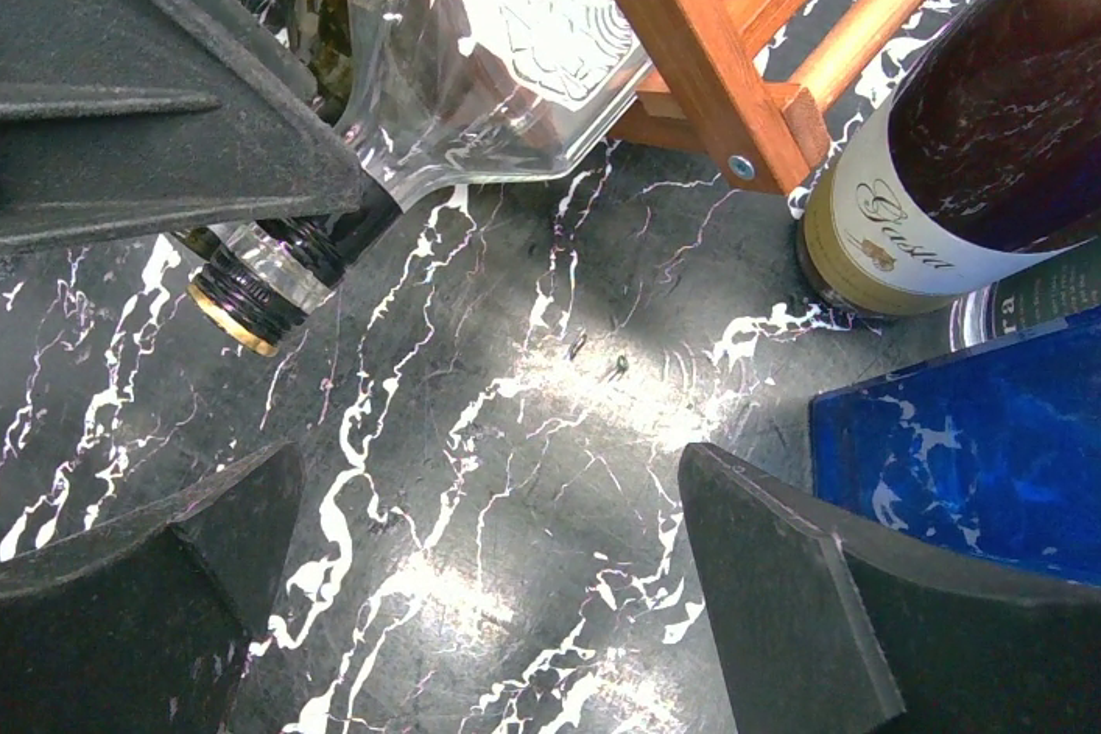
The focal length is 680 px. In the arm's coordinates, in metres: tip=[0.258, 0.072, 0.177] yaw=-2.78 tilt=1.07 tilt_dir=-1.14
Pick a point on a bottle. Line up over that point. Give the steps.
Bottle: pixel (1003, 148)
Going straight down, the gripper lands at: (534, 475)
Error right in the image ~ 0.134 m
Error up in the image ~ 0.080 m
Image right, in the arm's axes = (cos(yaw), sin(yaw)) = (cos(-2.78), sin(-2.78)) = (-0.935, -0.354)
Image up, in the arm's axes = (-sin(yaw), cos(yaw)) = (0.354, -0.935)
Move = error right * image right + error up * image up = 0.134 * (-0.935, -0.354) + 0.080 * (0.354, -0.935) = (-0.097, -0.122) m
Target = tip + move = (0.258, 0.072) + (-0.097, -0.122) = (0.161, -0.050) m
Distance to move = sqrt((-0.097)**2 + (-0.122)**2) = 0.156 m
Lined up before moving (within 0.02 m)? 0.156 >= 0.02, so no
